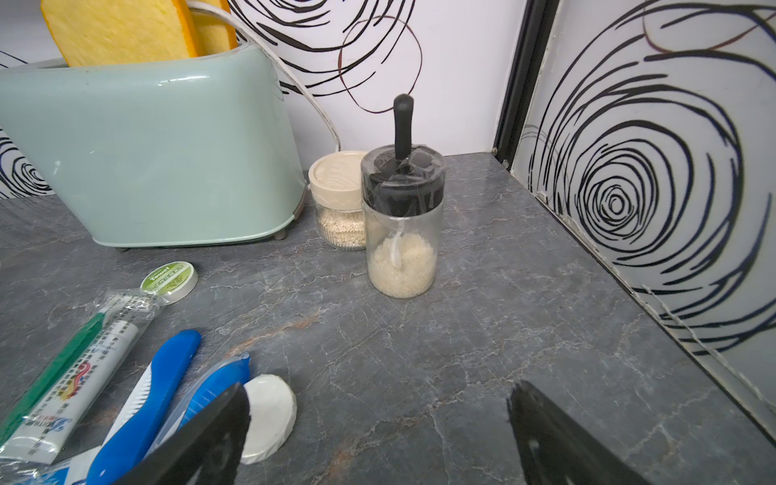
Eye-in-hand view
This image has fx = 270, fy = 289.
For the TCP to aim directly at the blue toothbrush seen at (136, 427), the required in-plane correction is 6 in left and 4 in down.
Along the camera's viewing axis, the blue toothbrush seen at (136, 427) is 7 in out.
